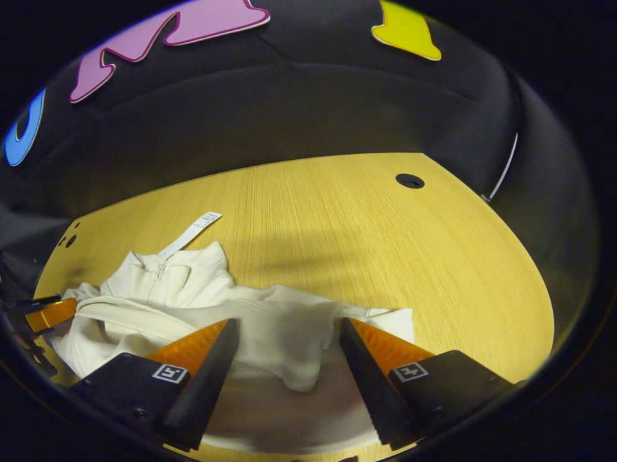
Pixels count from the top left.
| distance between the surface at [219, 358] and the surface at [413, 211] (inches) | 11.6 |
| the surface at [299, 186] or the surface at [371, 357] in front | surface at [371, 357] |
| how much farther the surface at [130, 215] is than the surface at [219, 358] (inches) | 9.2 |
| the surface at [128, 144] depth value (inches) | 9.9 |
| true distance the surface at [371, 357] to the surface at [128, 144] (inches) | 19.6 |
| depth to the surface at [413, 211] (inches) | 10.7 |
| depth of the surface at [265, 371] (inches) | 4.9 |
